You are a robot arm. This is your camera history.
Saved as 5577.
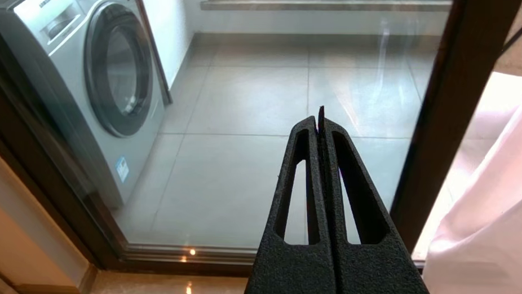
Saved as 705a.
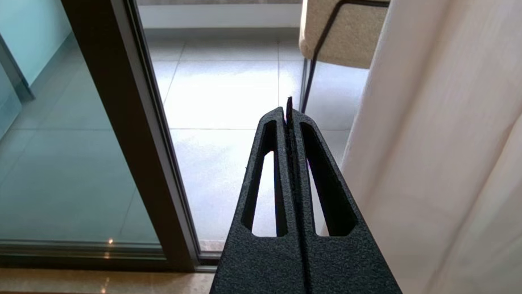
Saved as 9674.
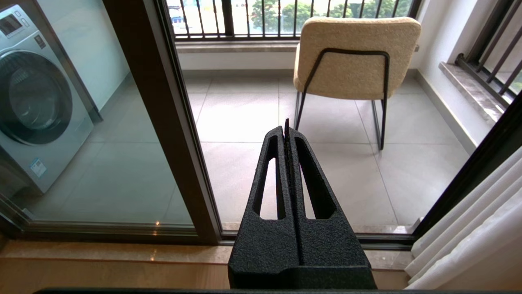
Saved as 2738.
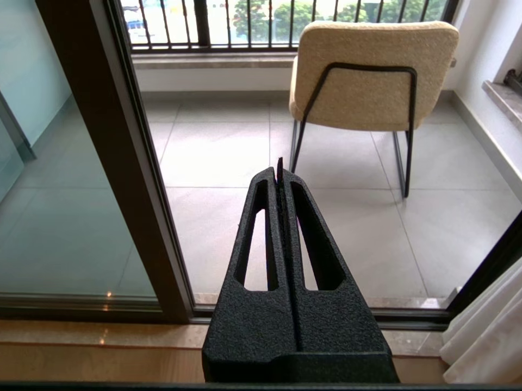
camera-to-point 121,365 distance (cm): 114
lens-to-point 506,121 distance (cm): 182
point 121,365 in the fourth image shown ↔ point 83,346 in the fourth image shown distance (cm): 16
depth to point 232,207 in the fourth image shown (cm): 168
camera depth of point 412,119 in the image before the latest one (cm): 192
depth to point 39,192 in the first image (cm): 95
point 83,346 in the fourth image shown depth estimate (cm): 117
